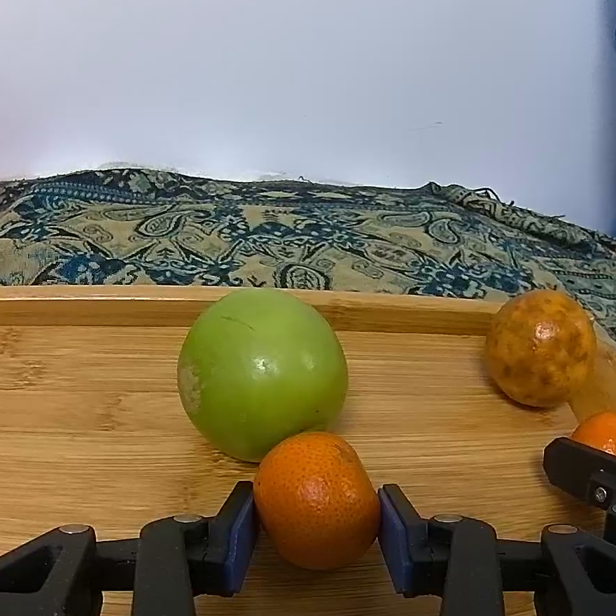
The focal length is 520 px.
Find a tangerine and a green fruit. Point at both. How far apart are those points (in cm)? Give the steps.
Tangerine: pixel (313, 491), depth ~ 13.9 cm
Green fruit: pixel (262, 365), depth ~ 16.1 cm
Gap across the image ~ 3.8 cm
Depth gap = 16.1 - 13.9 = 2.2 cm
Total distance = sqrt(gap across the image**2 + depth gap**2) = sqrt(3.8**2 + 2.2**2) = 4.4 cm
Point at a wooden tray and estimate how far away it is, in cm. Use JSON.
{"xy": [26, 412], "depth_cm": 19.1}
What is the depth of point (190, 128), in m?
0.50
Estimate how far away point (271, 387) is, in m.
0.16
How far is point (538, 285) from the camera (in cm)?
36.7
